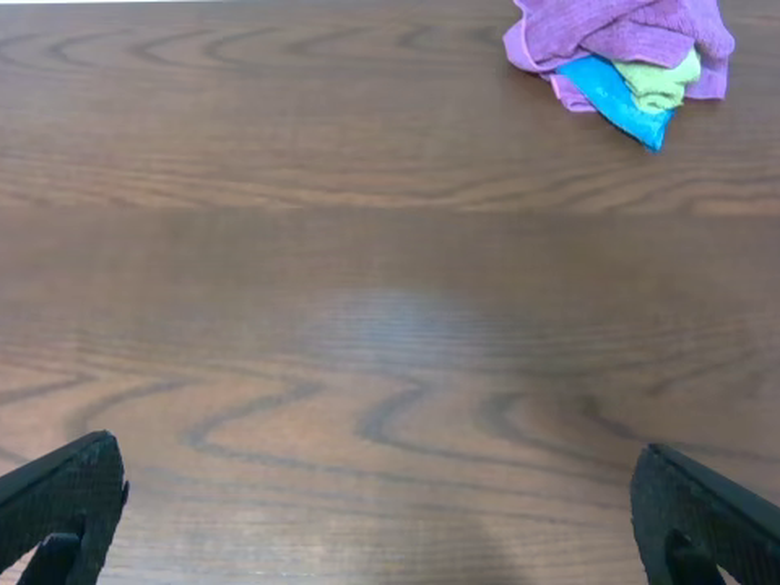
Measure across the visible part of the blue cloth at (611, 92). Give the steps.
True span ≈ 12.1 cm
Endpoints: (572, 61), (663, 134)
Span in pixels = √((663 - 572)² + (134 - 61)²) = 117 px
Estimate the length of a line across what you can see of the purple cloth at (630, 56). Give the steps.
True span ≈ 21.6 cm
Endpoints: (507, 56), (728, 56)
Span in pixels = 728 - 507 = 221 px
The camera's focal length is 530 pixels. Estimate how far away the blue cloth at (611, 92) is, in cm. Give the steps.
Distance from the camera = focal length · true span / span in pixels = 530 · 12.1 / 117 = 54.8 cm
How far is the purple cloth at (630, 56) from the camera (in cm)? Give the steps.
Distance from the camera = focal length · true span / span in pixels = 530 · 21.6 / 221 = 51.8 cm
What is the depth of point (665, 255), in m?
0.47
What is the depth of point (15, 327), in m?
0.47
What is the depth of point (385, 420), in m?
0.41
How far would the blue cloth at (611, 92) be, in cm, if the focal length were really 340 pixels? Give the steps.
Distance from the camera = focal length · true span / span in pixels = 340 · 12.1 / 117 = 35.2 cm
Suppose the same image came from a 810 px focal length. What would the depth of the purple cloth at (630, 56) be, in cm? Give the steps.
Distance from the camera = focal length · true span / span in pixels = 810 · 21.6 / 221 = 79.2 cm
